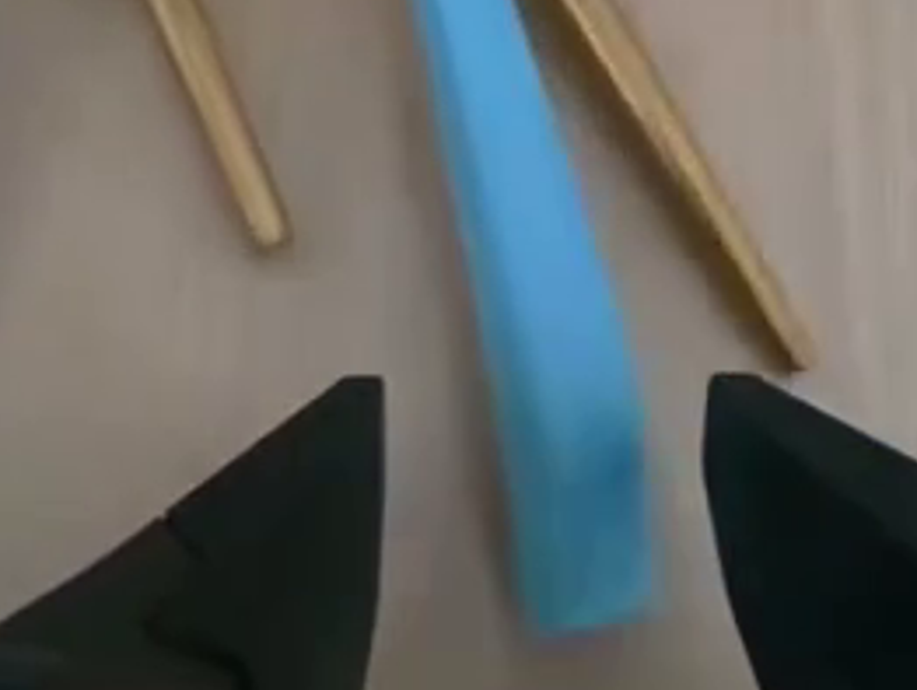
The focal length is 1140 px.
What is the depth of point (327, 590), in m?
0.076
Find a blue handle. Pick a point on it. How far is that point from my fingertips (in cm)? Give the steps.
Where the fingertips would meet: at (546, 413), depth ≈ 10.9 cm
Blue handle: at (547, 316), depth ≈ 11.0 cm
Ahead = object depth - fingertip depth = 11.0 - 10.9 = 0.1 cm
Right of the fingertips ≈ 0.0 cm
Down from the fingertips ≈ -0.9 cm
Straight-line distance = √(ahead² + right² + down²) = √(0.1² + 0.0² + (-0.9)²) = 0.9 cm
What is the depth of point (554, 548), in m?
0.106
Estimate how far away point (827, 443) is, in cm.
8.8
